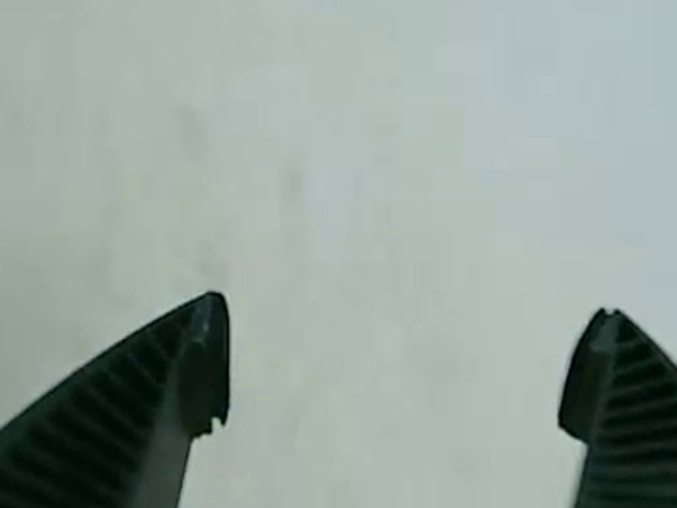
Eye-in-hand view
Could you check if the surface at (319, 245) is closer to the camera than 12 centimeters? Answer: no
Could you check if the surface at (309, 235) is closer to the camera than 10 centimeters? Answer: no
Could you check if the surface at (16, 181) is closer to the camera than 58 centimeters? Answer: yes
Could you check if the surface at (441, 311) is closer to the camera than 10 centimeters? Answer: no
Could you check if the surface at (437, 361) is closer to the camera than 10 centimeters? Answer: no
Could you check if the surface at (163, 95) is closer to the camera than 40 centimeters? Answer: yes
